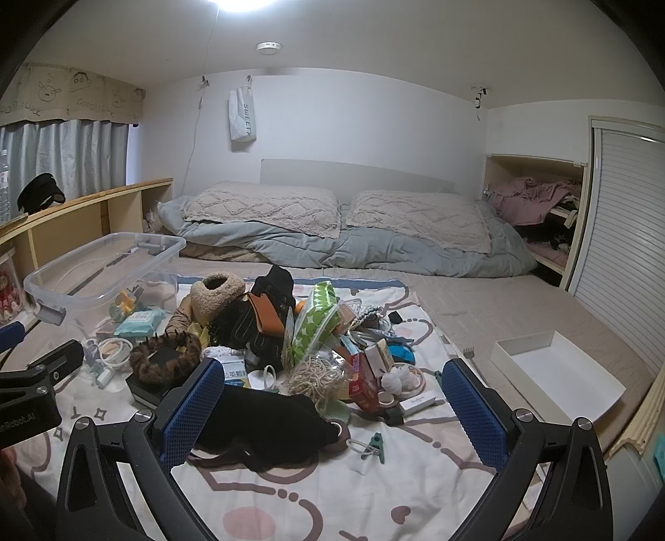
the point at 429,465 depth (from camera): 27.0 cm
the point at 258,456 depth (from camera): 27.0 cm
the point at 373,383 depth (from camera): 39.2 cm
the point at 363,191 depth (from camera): 127.2 cm
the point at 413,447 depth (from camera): 30.3 cm
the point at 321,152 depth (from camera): 127.8 cm
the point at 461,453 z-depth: 27.9 cm
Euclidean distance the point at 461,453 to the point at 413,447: 7.5 cm
